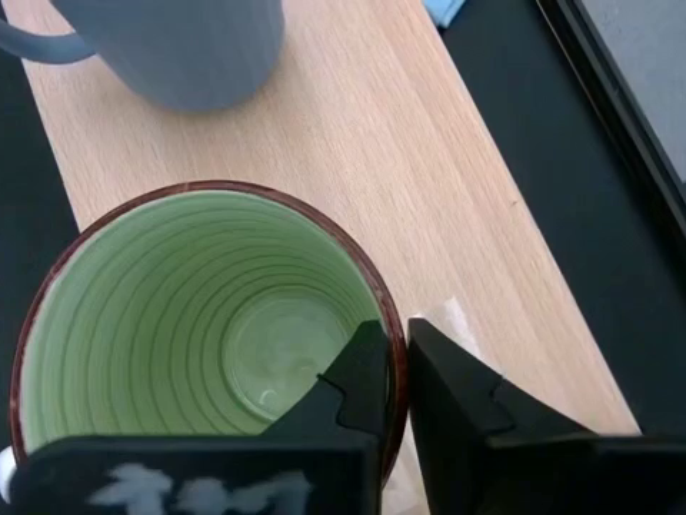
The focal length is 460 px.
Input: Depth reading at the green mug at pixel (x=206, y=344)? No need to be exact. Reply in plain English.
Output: The green mug at pixel (x=206, y=344) lies at roughly 0.16 m from the camera.
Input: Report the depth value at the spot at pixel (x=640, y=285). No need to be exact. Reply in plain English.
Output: The distance between the lens and the spot at pixel (x=640, y=285) is 0.36 m.
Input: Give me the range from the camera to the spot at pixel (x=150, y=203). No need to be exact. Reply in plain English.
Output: The photo places the spot at pixel (x=150, y=203) at a depth of 0.12 m.
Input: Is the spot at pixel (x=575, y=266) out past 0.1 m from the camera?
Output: yes
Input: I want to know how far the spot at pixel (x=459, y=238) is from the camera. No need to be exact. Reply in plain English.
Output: From the viewpoint of this photo, the spot at pixel (x=459, y=238) is 0.22 m away.
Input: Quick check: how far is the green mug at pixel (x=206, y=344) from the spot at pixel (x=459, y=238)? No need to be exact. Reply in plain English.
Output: Straight-line distance, the green mug at pixel (x=206, y=344) to the spot at pixel (x=459, y=238): 0.13 m.
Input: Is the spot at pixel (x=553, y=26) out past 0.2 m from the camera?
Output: yes
